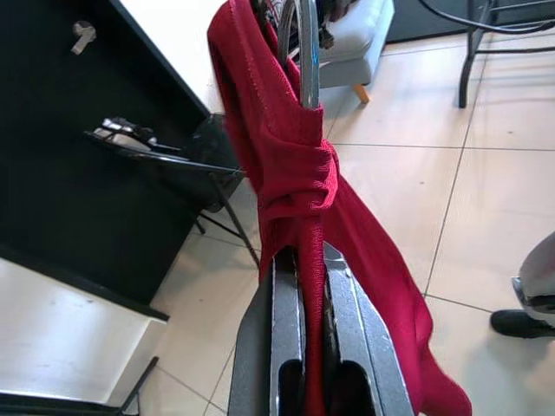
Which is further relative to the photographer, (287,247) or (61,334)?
(61,334)

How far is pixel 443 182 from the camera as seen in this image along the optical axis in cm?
115.7

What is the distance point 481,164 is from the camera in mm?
1131

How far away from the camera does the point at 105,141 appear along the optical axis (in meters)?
0.907

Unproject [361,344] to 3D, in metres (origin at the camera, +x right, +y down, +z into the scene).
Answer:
(0.016, 0.027, 0.068)

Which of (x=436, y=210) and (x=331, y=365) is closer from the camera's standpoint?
(x=331, y=365)

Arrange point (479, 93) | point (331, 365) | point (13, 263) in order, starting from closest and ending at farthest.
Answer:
point (331, 365) < point (13, 263) < point (479, 93)

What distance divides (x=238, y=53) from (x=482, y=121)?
4.400 ft

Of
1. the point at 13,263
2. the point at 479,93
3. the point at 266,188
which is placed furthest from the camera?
the point at 479,93

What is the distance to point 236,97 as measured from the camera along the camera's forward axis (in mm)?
123

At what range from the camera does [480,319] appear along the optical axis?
2.972 feet

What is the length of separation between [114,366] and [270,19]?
1271mm

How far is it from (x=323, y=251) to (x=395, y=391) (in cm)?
3.6

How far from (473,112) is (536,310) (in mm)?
934

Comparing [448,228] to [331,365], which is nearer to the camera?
[331,365]

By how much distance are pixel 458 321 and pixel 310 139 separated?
101.8cm

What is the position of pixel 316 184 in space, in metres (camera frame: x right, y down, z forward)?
(0.009, -0.005, 0.087)

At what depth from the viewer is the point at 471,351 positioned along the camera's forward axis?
875 mm

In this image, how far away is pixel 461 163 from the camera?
3.819ft

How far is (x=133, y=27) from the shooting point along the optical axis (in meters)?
1.094

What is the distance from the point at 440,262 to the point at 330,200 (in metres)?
1.061

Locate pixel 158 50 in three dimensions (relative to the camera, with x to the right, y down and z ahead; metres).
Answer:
(-0.395, -0.512, 1.161)

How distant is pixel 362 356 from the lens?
66 mm
